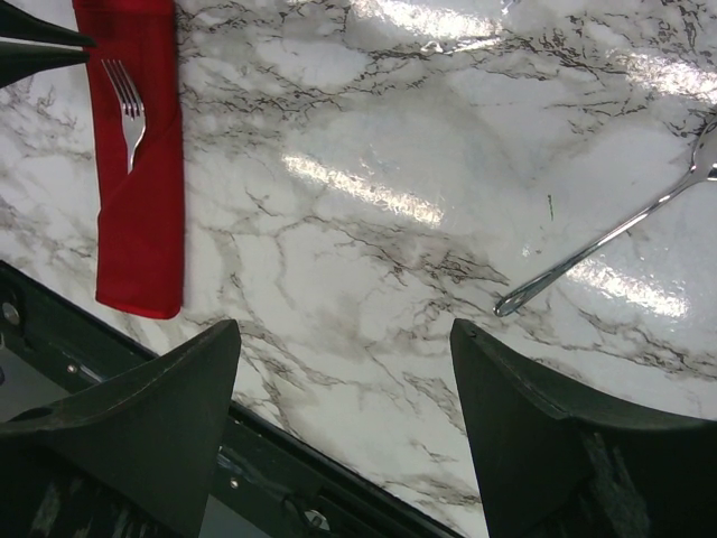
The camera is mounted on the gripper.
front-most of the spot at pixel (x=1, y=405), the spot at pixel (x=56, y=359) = The spot at pixel (x=56, y=359)
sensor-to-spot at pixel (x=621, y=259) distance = 220 mm
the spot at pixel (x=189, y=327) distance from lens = 389 mm
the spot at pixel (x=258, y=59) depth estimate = 270 mm
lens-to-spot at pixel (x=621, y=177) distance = 208 mm
